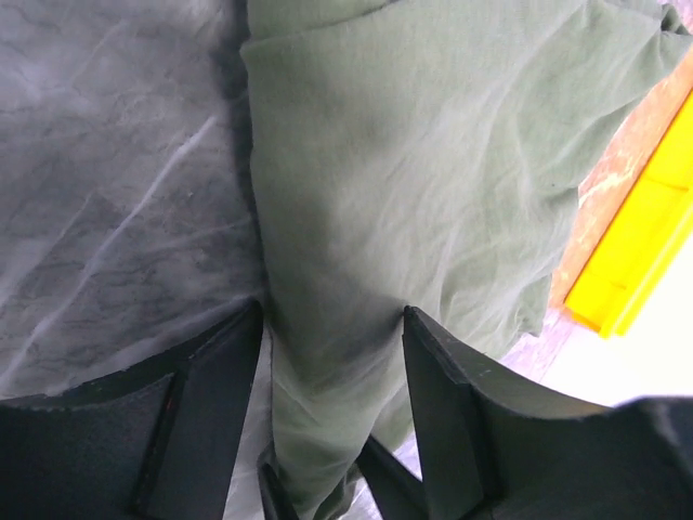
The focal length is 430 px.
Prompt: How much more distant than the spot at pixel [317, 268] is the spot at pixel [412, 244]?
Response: 3 cm.

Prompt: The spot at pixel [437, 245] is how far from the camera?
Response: 18 cm.

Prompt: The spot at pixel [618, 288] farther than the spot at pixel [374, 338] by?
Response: 32 cm.

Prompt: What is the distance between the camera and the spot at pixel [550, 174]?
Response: 23 cm.

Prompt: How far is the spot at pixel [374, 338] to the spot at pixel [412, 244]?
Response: 4 cm.

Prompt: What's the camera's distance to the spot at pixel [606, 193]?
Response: 43 cm.

